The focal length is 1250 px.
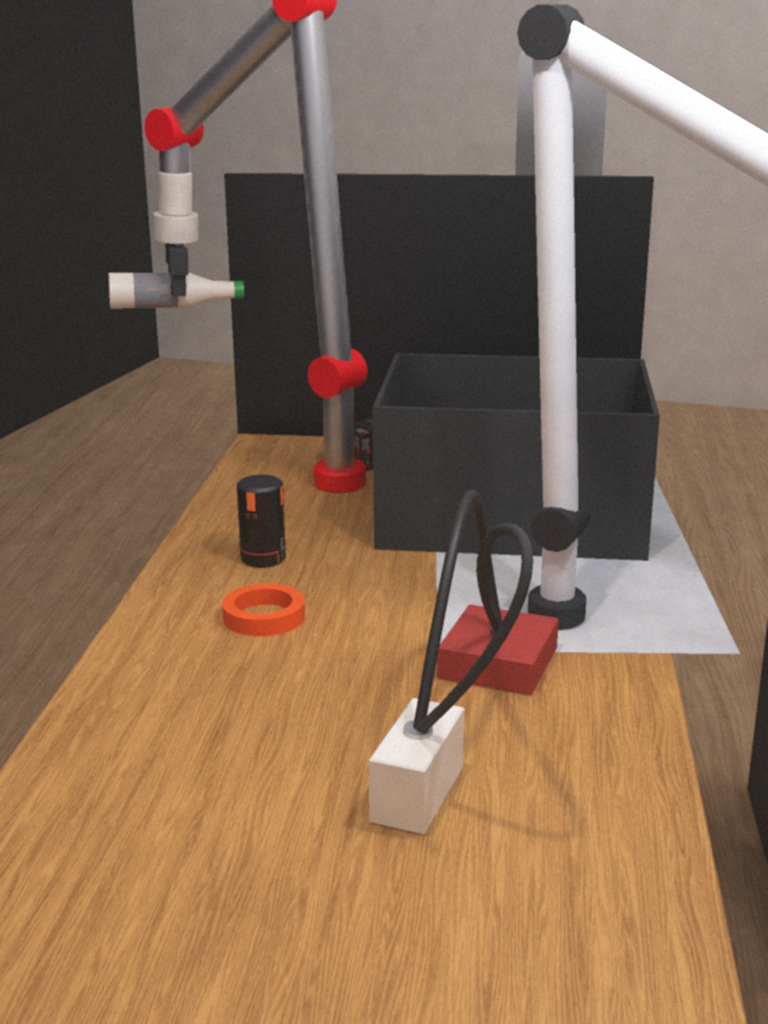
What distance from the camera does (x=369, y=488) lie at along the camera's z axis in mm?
2096

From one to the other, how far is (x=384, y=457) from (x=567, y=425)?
35.3cm

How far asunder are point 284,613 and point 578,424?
1.615 ft

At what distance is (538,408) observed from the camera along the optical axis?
2.051 m

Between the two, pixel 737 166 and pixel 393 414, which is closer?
pixel 737 166

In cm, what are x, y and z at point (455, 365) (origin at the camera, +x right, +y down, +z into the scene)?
(11.6, -23.9, 204.0)

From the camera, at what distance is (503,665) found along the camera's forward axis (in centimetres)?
145.9

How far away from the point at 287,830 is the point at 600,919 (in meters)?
0.314

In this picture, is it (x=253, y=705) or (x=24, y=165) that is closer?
(x=253, y=705)

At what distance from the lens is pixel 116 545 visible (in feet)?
12.186

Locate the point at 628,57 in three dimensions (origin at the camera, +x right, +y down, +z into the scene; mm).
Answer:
(264, -491, 1354)

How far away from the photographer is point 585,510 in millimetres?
1596

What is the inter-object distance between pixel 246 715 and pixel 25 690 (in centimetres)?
165.8

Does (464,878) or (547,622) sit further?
(547,622)

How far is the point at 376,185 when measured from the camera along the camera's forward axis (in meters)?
2.204

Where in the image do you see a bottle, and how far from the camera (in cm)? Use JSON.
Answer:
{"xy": [160, 290], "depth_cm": 216.0}

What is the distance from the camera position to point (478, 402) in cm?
205.9

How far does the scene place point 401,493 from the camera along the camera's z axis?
1819 millimetres
